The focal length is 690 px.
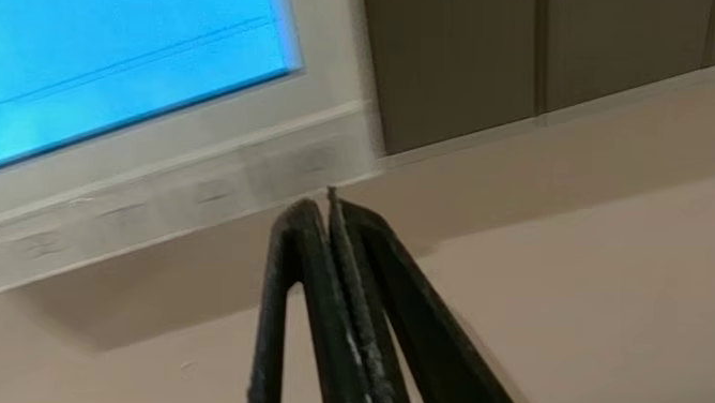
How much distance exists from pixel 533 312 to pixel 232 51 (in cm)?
13.9

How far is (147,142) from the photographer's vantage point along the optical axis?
0.362 ft

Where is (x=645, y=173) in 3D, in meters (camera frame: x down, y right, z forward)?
(-0.007, 0.071, 0.190)

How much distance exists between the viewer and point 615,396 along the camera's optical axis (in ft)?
0.816

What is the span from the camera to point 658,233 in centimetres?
20.5

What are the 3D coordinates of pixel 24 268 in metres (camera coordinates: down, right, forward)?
(0.012, -0.061, 0.118)

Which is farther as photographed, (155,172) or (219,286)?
(219,286)

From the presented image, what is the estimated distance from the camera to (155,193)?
0.116m

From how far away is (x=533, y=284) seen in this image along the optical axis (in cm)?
20.6

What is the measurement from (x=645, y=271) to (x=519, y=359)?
4.4 centimetres

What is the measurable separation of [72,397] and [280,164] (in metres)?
0.120

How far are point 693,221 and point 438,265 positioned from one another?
0.071 meters

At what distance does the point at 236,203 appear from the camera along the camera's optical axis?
0.121m

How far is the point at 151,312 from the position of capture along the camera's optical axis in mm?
177

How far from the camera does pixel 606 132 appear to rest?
178 mm

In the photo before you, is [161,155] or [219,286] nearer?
[161,155]

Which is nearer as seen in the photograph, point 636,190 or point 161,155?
point 161,155

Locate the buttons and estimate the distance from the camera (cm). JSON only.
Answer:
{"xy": [147, 211], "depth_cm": 11.7}
